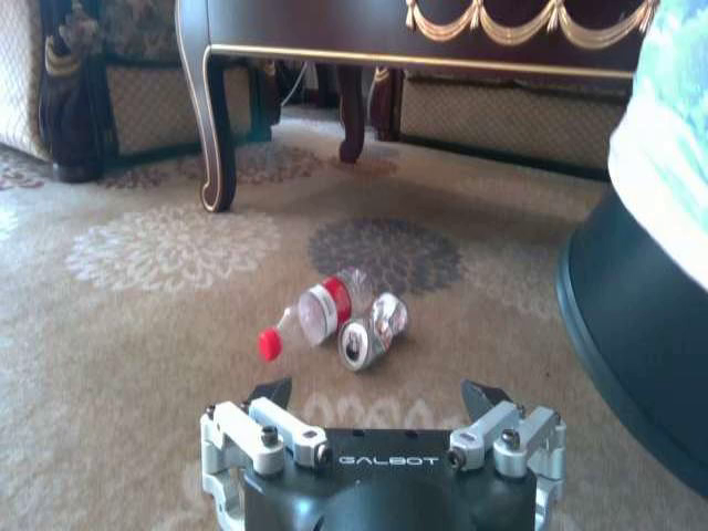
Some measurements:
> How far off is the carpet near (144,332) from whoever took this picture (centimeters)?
Around 55.6 centimeters
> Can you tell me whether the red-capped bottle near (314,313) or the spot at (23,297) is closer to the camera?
The red-capped bottle near (314,313)
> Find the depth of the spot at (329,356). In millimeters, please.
Around 533 millimeters
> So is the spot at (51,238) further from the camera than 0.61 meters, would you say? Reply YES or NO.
YES
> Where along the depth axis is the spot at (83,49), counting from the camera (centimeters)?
Around 101.2 centimeters
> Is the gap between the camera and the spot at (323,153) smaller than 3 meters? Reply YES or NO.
YES
